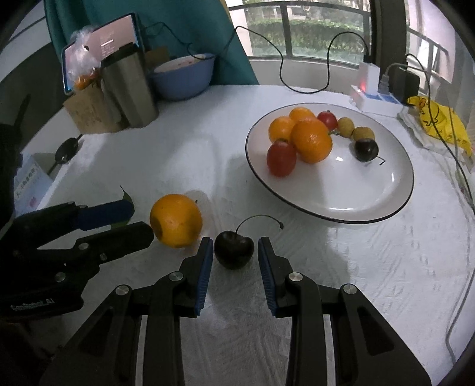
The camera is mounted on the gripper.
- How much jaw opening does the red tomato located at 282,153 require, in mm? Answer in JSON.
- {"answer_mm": 26}
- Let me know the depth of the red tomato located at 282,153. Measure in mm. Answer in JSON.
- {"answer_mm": 151}
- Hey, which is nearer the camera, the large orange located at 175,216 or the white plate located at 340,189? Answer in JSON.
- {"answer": "large orange"}
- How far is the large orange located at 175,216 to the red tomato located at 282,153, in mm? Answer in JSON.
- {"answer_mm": 101}
